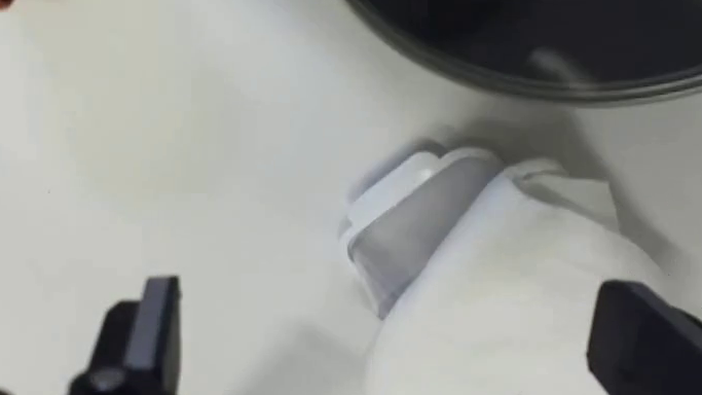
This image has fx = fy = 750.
Is point column 198, row 390 set back farther from the camera than the towel near column 507, row 342? (Y/N)
Answer: Y
I'm checking: point column 192, row 288 further than 200 mm from the camera? (Y/N)
Answer: Y
What distance is there between the towel near column 507, row 342 and point column 198, row 390?
Answer: 230 mm
